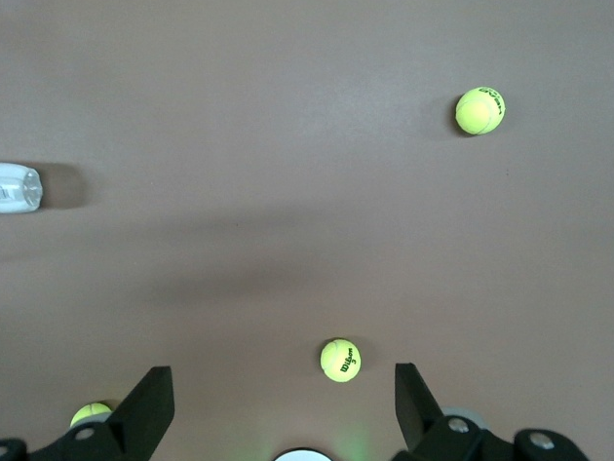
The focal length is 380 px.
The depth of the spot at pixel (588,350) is 66.4 cm.
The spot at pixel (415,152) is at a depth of 60.0 cm.
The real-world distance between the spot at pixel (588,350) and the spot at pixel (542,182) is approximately 32.2 cm.
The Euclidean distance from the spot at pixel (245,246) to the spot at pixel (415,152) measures 31.8 cm.
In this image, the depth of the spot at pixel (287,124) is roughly 59.5 cm.
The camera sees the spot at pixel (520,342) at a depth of 66.3 cm.
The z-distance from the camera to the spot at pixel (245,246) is 63.7 cm.
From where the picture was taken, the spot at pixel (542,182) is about 60.6 cm away.
